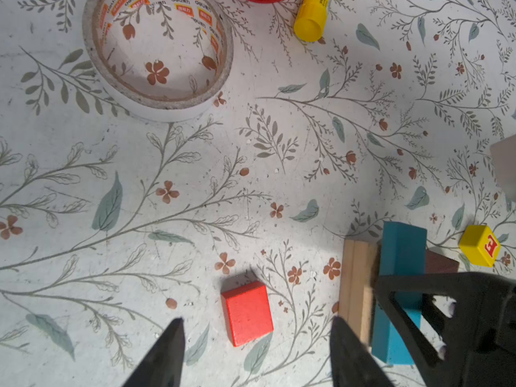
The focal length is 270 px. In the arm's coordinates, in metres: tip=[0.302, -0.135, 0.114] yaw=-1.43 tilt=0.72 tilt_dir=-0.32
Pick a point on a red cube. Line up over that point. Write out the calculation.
Red cube: pixel (244, 302)
Where the gripper would land: (199, 281)
Error right in the image ≈ 0.027 m
Error up in the image ≈ -0.012 m
Image right, in the arm's axes = (cos(yaw), sin(yaw)) = (cos(-1.43), sin(-1.43)) = (0.140, -0.990)
Image up, in the arm's axes = (-sin(yaw), cos(yaw)) = (0.990, 0.140)
Move = error right * image right + error up * image up = 0.027 * (0.140, -0.990) + (-0.012) * (0.990, 0.140) = (-0.008, -0.028) m
New position = tip + move = (0.302, -0.135) + (-0.008, -0.028) = (0.294, -0.163) m
Distance to move = sqrt((-0.008)^2 + (-0.028)^2) = 0.029 m
Already lined up (within 0.02 m)? 0.029 >= 0.02, so no
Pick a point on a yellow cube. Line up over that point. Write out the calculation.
Yellow cube: pixel (480, 246)
Where the gripper would land: (199, 281)
Error right in the image ≈ 0.275 m
Error up in the image ≈ 0.016 m
Image right, in the arm's axes = (cos(yaw), sin(yaw)) = (cos(-1.43), sin(-1.43)) = (0.140, -0.990)
Image up, in the arm's axes = (-sin(yaw), cos(yaw)) = (0.990, 0.140)
Move = error right * image right + error up * image up = 0.275 * (0.140, -0.990) + 0.016 * (0.990, 0.140) = (0.054, -0.270) m
New position = tip + move = (0.302, -0.135) + (0.054, -0.270) = (0.356, -0.405) m
Distance to move = sqrt(0.054^2 + (-0.270)^2) = 0.275 m
Already lined up (within 0.02 m)? 0.275 >= 0.02, so no
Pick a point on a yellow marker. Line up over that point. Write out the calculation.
Yellow marker: pixel (311, 16)
Where the gripper would land: (199, 281)
Error right in the image ≈ 0.079 m
Error up in the image ≈ 0.193 m
Image right, in the arm's axes = (cos(yaw), sin(yaw)) = (cos(-1.43), sin(-1.43)) = (0.140, -0.990)
Image up, in the arm's axes = (-sin(yaw), cos(yaw)) = (0.990, 0.140)
Move = error right * image right + error up * image up = 0.079 * (0.140, -0.990) + 0.193 * (0.990, 0.140) = (0.202, -0.051) m
New position = tip + move = (0.302, -0.135) + (0.202, -0.051) = (0.504, -0.186) m
Distance to move = sqrt(0.202^2 + (-0.051)^2) = 0.208 m
Already lined up (within 0.02 m)? 0.208 >= 0.02, so no
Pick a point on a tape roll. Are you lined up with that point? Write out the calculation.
Tape roll: pixel (155, 25)
Where the gripper would land: (199, 281)
Error right in the image ≈ -0.039 m
Error up in the image ≈ 0.170 m
Image right, in the arm's axes = (cos(yaw), sin(yaw)) = (cos(-1.43), sin(-1.43)) = (0.140, -0.990)
Image up, in the arm's axes = (-sin(yaw), cos(yaw)) = (0.990, 0.140)
Move = error right * image right + error up * image up = -0.039 * (0.140, -0.990) + 0.170 * (0.990, 0.140) = (0.163, 0.062) m
New position = tip + move = (0.302, -0.135) + (0.163, 0.062) = (0.465, -0.073) m
Distance to move = sqrt(0.163^2 + 0.062^2) = 0.174 m
Lined up (within 0.02 m)? 0.174 >= 0.02, so no
